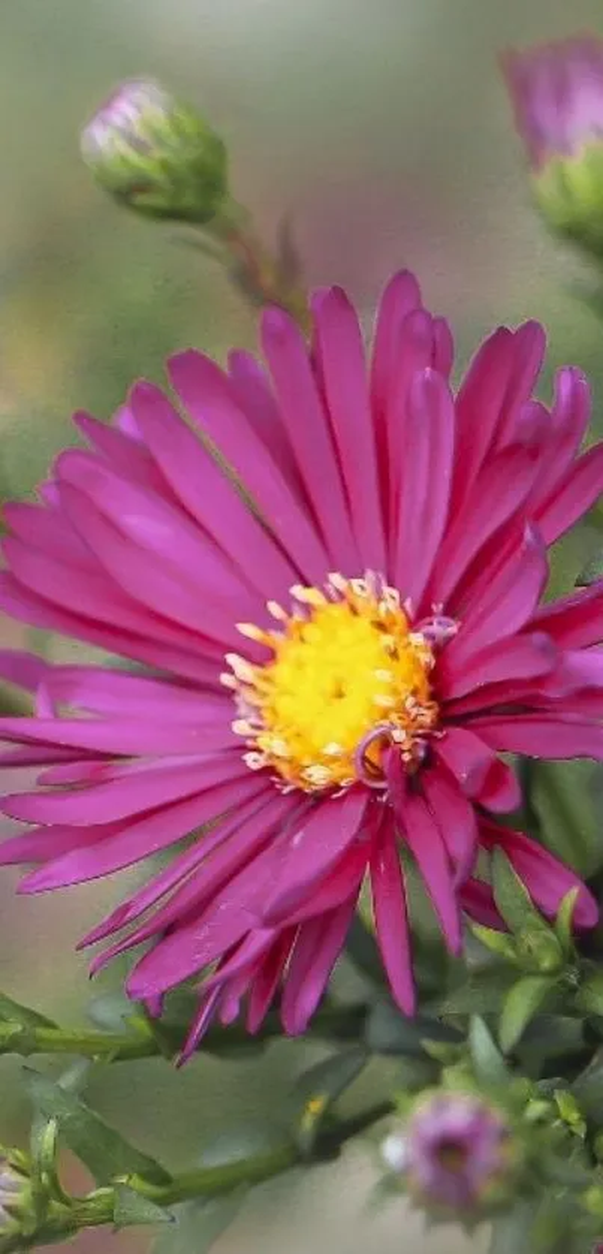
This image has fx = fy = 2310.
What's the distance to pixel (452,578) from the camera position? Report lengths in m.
0.116 m.
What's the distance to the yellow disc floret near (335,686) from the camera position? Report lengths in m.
0.122 m.
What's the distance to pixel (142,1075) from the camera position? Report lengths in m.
0.132 m.
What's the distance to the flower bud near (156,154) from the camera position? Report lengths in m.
0.122 m.
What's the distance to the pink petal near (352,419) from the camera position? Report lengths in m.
0.116 m.
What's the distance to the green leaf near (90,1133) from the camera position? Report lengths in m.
0.114 m.
